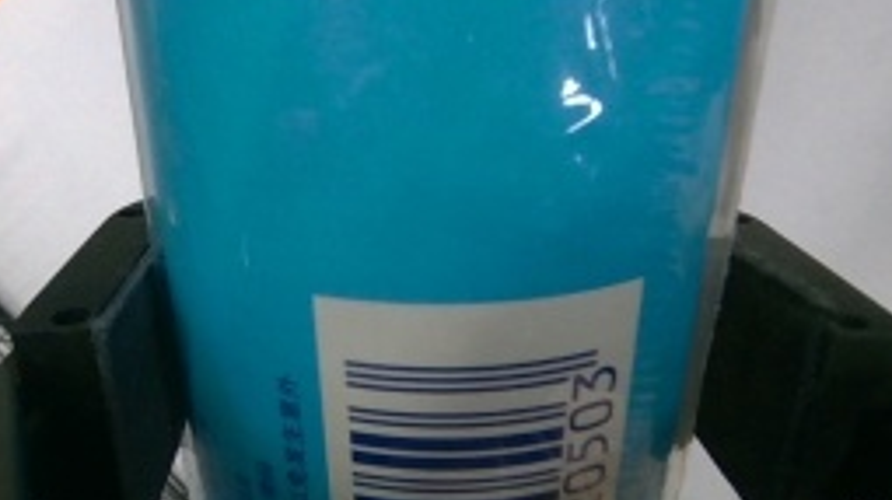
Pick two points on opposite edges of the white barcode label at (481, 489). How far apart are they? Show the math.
True size ≈ 2.7 cm
Endpoints: (333, 497), (612, 482)
Size in pixels = √((612 - 333)² + (497 - 482)²) = 279 px
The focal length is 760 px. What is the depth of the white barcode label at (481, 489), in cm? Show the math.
Distance = focal length × true size / size in pixels = 760 × 2.7 / 279 = 7.4 cm
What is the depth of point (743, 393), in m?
0.09
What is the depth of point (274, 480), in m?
0.08
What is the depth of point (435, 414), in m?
0.07
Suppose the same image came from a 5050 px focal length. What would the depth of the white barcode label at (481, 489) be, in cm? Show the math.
Distance = focal length × true size / size in pixels = 5050 × 2.7 / 279 = 48.9 cm
